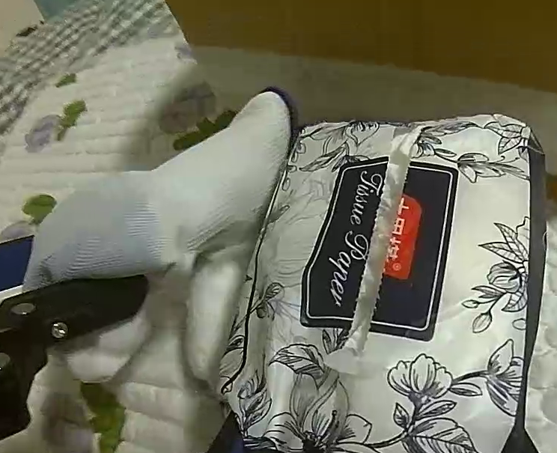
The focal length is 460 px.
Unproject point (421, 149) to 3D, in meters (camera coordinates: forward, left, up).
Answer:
(0.117, -0.037, 0.021)

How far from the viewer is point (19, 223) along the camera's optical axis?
0.327m

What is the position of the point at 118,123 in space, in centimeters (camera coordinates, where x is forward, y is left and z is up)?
(34.0, 12.6, 8.2)

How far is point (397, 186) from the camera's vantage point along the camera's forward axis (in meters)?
0.113

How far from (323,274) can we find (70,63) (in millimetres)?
466

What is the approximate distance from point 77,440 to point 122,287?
0.117 meters

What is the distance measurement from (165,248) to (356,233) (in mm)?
62

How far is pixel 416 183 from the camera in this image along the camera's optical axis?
11.2cm

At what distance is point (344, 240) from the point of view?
0.112 meters

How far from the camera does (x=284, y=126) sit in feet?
0.561

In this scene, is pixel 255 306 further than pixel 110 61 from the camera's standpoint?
No

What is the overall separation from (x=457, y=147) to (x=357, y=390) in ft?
0.222

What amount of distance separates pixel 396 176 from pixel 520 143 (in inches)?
1.45

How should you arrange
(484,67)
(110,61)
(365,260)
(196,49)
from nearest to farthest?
(365,260) < (484,67) < (196,49) < (110,61)

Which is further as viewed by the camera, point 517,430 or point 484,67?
point 484,67

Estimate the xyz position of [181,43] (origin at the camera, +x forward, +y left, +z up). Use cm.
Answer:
(36.3, 8.6, 15.4)

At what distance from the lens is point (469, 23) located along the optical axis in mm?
131

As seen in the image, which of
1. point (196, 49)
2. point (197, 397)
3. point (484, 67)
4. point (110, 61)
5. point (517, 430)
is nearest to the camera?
point (517, 430)

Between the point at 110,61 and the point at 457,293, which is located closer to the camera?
the point at 457,293

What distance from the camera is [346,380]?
0.316ft

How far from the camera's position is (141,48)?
1.253 feet

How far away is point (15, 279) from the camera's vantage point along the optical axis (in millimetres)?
169

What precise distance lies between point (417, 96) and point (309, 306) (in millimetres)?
104
